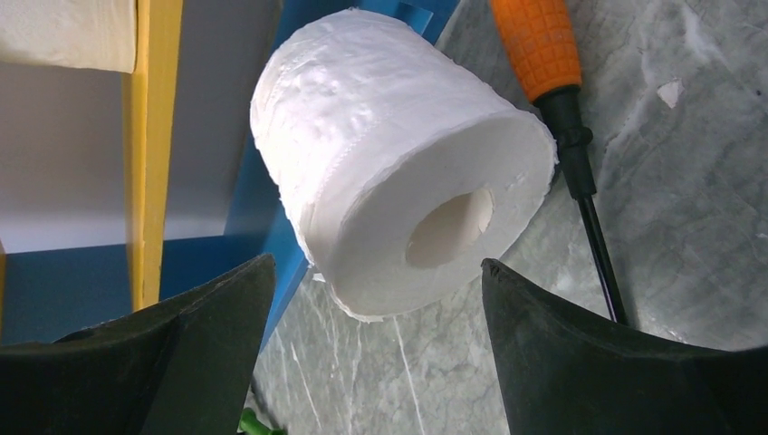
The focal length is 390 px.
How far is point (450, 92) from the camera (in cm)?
13.0
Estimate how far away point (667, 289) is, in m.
0.139
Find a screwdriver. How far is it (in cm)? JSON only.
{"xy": [532, 20], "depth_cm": 15.0}
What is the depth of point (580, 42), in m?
0.160
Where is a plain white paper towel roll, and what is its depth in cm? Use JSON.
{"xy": [408, 160], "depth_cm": 11.6}
